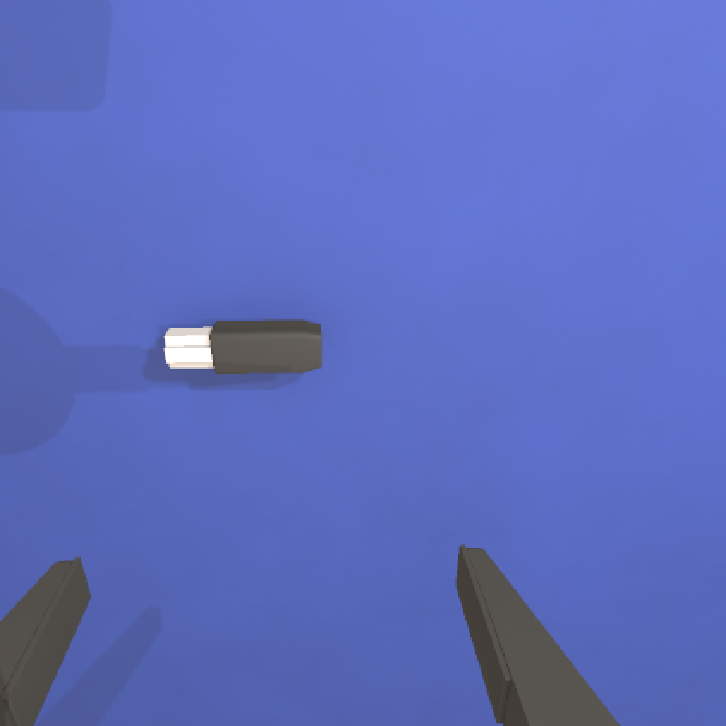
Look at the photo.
the plug at column 246, row 347 distance from lens:
176 millimetres.
depth at point column 333, row 47:
151 millimetres.
viewer distance to point column 692, row 48:
156 millimetres.
